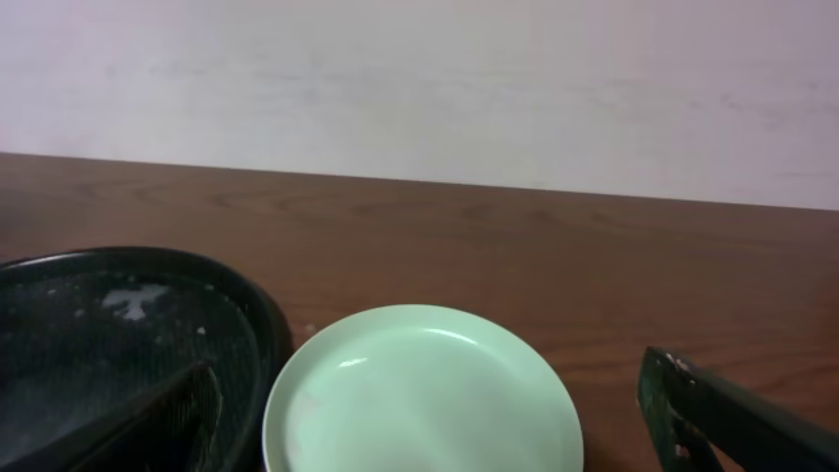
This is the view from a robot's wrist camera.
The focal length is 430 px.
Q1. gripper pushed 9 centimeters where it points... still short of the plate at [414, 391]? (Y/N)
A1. Y

